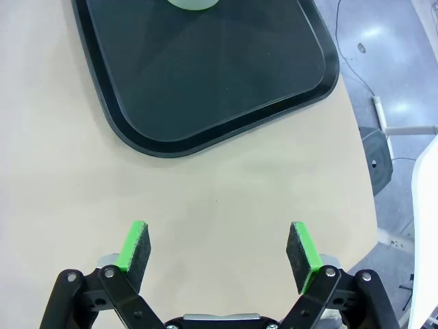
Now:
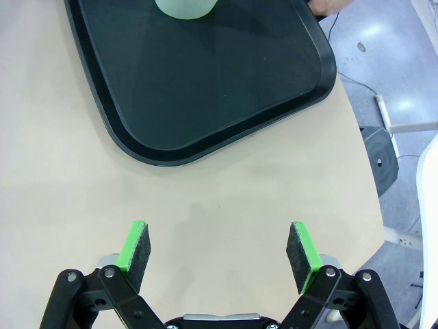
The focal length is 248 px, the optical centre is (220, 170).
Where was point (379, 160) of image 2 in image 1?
[374, 161]
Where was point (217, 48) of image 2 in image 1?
[222, 41]
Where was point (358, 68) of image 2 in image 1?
[357, 69]
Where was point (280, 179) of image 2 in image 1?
[279, 176]
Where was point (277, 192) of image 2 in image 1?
[275, 188]
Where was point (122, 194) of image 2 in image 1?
[119, 185]
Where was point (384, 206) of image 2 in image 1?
[376, 207]
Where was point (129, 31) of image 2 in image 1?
[133, 19]
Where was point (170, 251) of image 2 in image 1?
[165, 245]
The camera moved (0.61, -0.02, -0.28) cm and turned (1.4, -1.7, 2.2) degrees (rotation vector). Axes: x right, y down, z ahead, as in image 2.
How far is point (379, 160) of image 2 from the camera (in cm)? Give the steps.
Match in image 1: (374, 161)
Lens distortion: too large to triangulate
Depth ≈ 90.1 cm
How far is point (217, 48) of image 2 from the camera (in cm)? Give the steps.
Match in image 1: (222, 41)
Lens distortion: too large to triangulate
Depth ≈ 23.7 cm
